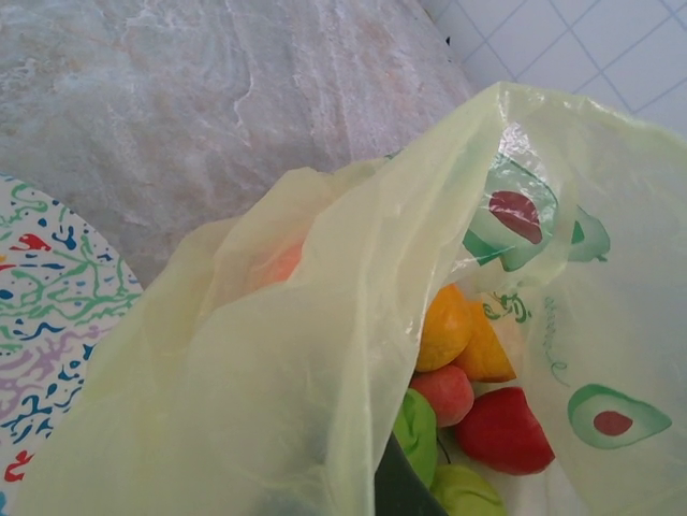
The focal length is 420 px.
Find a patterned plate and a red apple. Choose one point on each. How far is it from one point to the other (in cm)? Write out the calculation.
Patterned plate: at (68, 287), depth ≈ 21.6 cm
Red apple: at (444, 387), depth ≈ 27.4 cm
Gap in the image plane ≈ 22.0 cm
Depth gap = 27.4 − 21.6 = 5.8 cm
Total distance = √(gap in the image plane² + depth gap²) = √(22.0² + 5.8²) = 22.8 cm
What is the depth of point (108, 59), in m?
0.297
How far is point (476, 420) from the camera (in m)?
0.288
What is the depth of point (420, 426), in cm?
21.8
